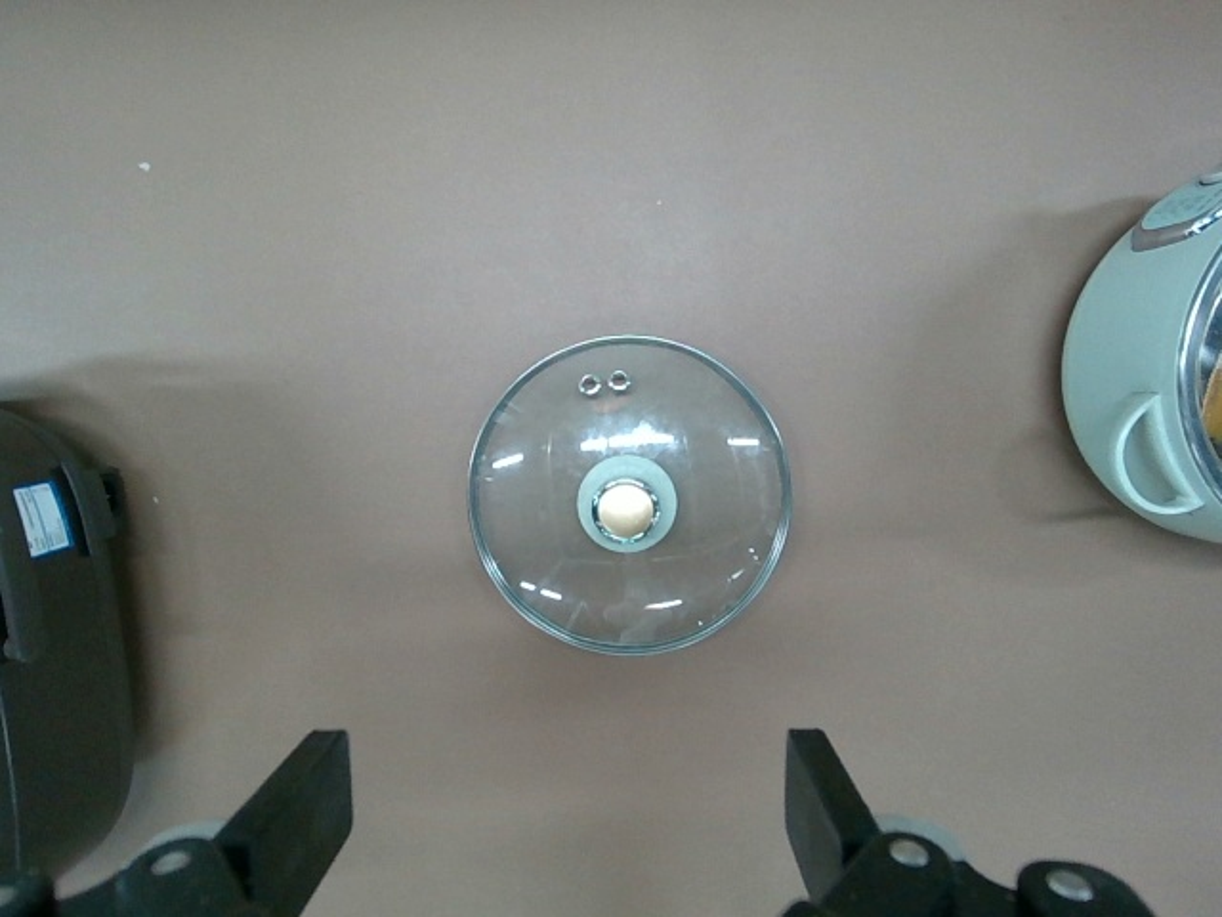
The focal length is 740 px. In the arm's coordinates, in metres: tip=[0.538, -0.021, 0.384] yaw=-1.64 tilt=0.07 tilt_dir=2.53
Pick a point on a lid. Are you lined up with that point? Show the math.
Lid: at (631, 469)
Going straight down, the gripper lands at: (618, 488)
Offset right in the picture ≈ 0.008 m
Offset up in the picture ≈ 0.009 m
Picture right, in the arm's axes = (cos(yaw), sin(yaw)) = (cos(-1.64), sin(-1.64)) = (-0.069, -0.998)
Picture up, in the arm's axes = (-sin(yaw), cos(yaw)) = (0.998, -0.069)
Move = offset right * picture right + offset up * picture up = 0.008 * (-0.069, -0.998) + 0.009 * (0.998, -0.069) = (0.008, -0.009) m
Target = tip + move = (0.538, -0.021) + (0.008, -0.009) = (0.546, -0.030) m
Length of the move = sqrt(0.008^2 + (-0.009)^2) = 0.012 m
Lined up (within 0.02 m)? 0.012 < 0.02, so yes
